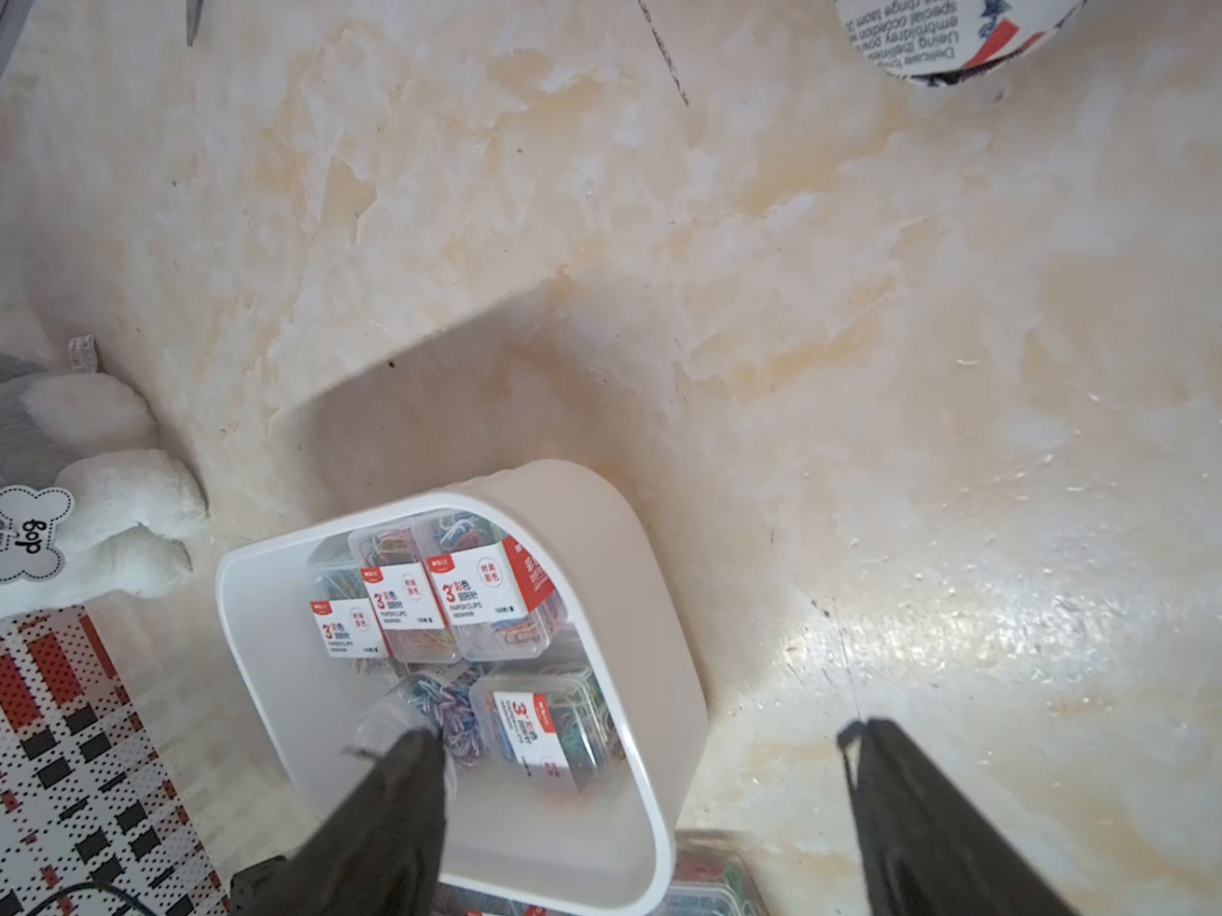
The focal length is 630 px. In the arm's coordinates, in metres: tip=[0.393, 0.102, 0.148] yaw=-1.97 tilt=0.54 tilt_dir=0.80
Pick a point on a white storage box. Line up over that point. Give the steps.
White storage box: at (576, 855)
Where the gripper would land: (847, 479)
Offset right in the picture ~ -0.087 m
Offset up in the picture ~ -0.159 m
Picture right, in the arm's axes = (cos(yaw), sin(yaw)) = (cos(-1.97), sin(-1.97)) = (-0.389, -0.921)
Picture up, in the arm's axes = (-sin(yaw), cos(yaw)) = (0.921, -0.389)
Move = offset right * picture right + offset up * picture up = -0.087 * (-0.389, -0.921) + (-0.159) * (0.921, -0.389) = (-0.113, 0.142) m
New position = tip + move = (0.393, 0.102) + (-0.113, 0.142) = (0.280, 0.244) m
Length of the move = sqrt((-0.113)**2 + 0.142**2) = 0.181 m
Already lined up (within 0.02 m)? 0.181 >= 0.02, so no
